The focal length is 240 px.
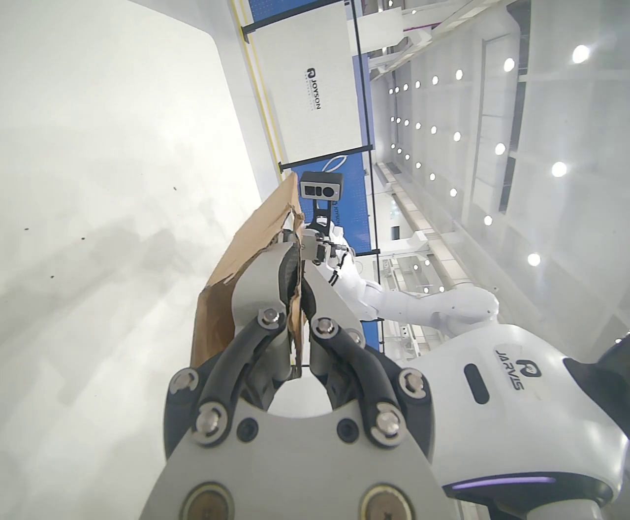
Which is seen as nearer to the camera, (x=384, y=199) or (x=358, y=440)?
(x=358, y=440)

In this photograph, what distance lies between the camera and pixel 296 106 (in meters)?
2.637

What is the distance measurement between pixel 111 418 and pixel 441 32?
24.801 ft

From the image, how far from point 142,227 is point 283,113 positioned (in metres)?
2.951

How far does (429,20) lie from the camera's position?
442.4cm

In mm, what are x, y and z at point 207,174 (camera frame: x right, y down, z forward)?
(-186, -179, 462)

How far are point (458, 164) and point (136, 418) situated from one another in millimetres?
7139

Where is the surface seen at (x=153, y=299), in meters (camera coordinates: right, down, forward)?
(-0.198, 0.047, 0.310)

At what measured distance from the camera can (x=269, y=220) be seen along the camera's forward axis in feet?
0.445

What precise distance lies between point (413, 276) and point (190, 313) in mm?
6760

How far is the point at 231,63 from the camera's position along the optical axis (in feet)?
6.831

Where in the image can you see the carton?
(236, 265)

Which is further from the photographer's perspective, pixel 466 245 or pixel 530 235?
pixel 466 245

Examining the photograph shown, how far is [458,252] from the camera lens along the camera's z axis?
19.513 ft

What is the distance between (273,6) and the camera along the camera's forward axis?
7.061ft

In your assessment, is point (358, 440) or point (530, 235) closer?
point (358, 440)

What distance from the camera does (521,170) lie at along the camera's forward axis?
405.5 centimetres

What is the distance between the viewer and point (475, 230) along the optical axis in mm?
5410
